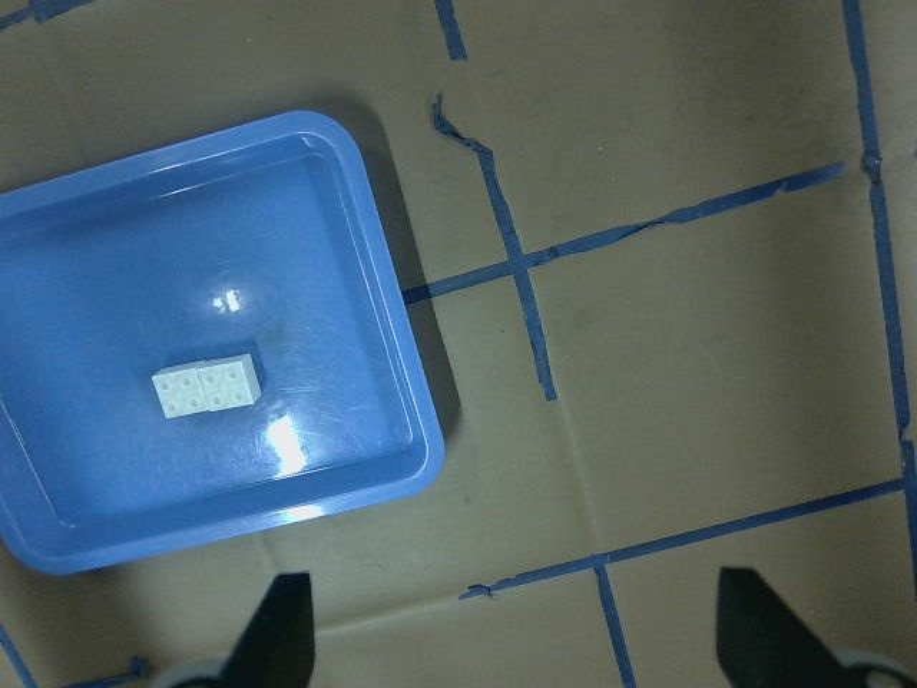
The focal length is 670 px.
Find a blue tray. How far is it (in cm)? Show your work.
Position in the image: (231, 242)
Edge pixels: (134, 157), (235, 535)
Apparent size = √((235 - 134)² + (535 - 157)²) = 391 px
Actual size ≈ 26.6 cm
Distance = focal length · actual size / apparent size = 670 · 26.6 / 391 = 45.6 cm
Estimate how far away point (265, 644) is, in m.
0.115
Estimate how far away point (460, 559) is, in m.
0.518
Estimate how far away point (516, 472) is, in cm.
49.6
